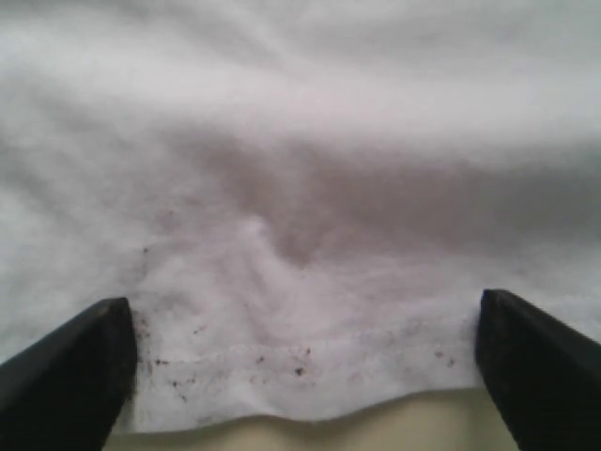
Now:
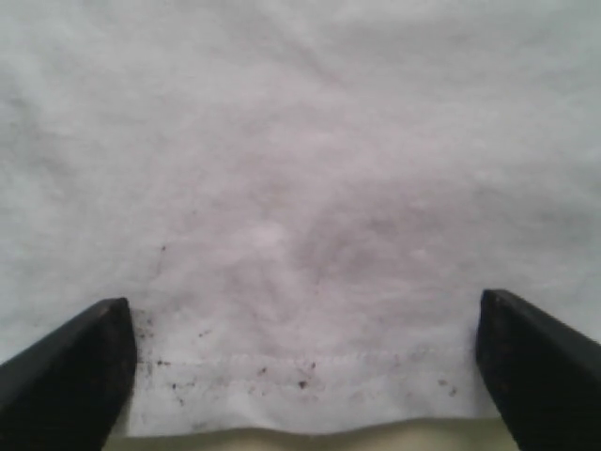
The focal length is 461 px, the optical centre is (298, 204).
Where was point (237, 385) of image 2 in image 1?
[236, 375]
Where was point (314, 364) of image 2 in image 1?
[308, 350]
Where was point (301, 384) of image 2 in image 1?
[298, 371]
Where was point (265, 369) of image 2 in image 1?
[262, 358]
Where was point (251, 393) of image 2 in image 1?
[250, 382]
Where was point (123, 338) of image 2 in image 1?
on the gripper
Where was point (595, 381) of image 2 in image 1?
on the gripper
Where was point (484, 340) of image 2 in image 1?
on the gripper
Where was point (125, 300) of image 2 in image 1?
on the gripper
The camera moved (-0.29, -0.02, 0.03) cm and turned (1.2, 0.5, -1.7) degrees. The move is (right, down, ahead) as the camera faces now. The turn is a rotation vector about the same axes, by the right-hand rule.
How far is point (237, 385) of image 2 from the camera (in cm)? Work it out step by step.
Match in image 1: (236, 375)
Lens distortion: small
With the camera's turn undone = (236, 375) rotated by (-1.2, -0.5, 1.7) degrees = (226, 384)
Disparity in x = 226 - 237 = -11 px
Pixels from centre = 226 - 298 = -72 px
Depth = (focal length · move right - pixels from centre · move ahead) / disparity = (461 · (-0.29) - (-72) · 0.03) / (-11) = (-133.69 - (-2.16)) / (-11) = -131.53 / (-11) = 12.0 cm
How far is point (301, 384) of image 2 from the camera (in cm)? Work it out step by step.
Match in image 1: (298, 371)
Lens distortion: small
With the camera's turn undone = (298, 371) rotated by (-1.2, -0.5, 1.7) degrees = (289, 382)
Disparity in x = 289 - 301 = -12 px
Pixels from centre = 289 - 298 = -9 px
Depth = (focal length · move right - pixels from centre · move ahead) / disparity = (461 · (-0.29) - (-9) · 0.03) / (-12) = (-133.69 - (-0.27)) / (-12) = -133.42 / (-12) = 11.1 cm
